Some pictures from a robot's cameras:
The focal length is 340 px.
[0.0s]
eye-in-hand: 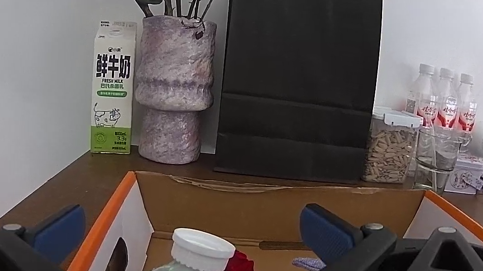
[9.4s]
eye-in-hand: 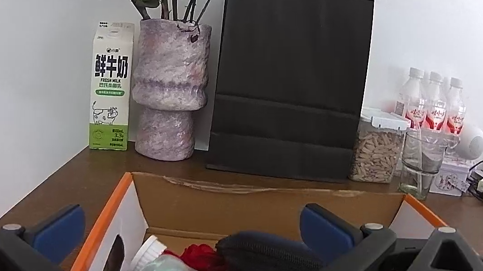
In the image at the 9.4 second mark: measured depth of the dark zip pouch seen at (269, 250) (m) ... 0.193
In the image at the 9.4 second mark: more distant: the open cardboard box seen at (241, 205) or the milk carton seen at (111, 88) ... milk carton
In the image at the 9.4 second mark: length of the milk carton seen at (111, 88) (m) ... 0.235
